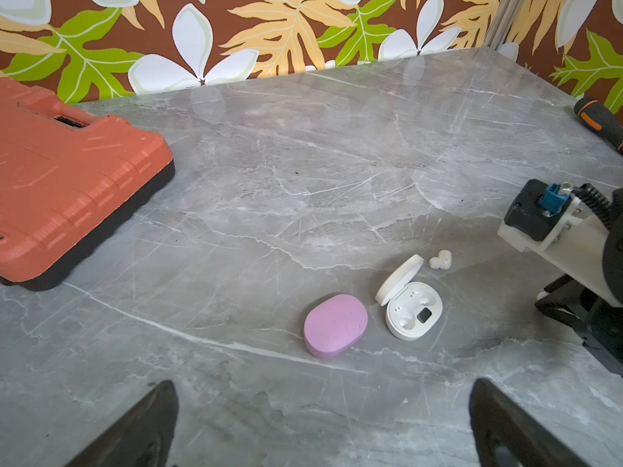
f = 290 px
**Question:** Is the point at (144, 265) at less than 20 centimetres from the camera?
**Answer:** no

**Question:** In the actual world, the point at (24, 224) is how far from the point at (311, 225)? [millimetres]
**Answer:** 263 millimetres

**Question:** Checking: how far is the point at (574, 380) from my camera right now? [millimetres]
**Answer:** 257 millimetres

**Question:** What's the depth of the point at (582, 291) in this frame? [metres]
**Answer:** 0.217 metres

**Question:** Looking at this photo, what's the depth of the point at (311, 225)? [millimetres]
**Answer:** 349 millimetres

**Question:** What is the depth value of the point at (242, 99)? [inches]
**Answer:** 20.1 inches

